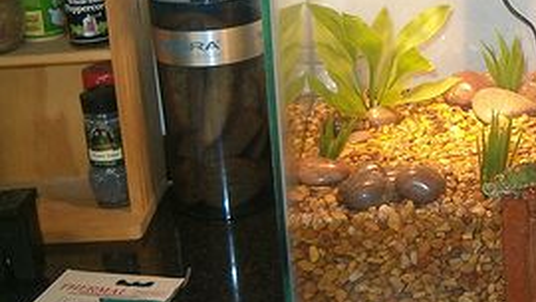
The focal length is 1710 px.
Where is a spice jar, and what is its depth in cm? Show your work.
Position in the image: (104, 146)
Endpoints: (84, 74), (114, 207)
Span in pixels = √((114 − 84)² + (207 − 74)²) = 136 px
Actual span ≈ 12.7 cm
Depth = focal length × actual span ÷ span in pixels = 1710 × 12.7 ÷ 136 = 159.7 cm
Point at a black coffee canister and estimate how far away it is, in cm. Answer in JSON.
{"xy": [213, 92], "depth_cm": 158.5}
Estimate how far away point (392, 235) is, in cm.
127.7
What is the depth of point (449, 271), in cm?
129.1
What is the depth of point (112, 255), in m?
1.565
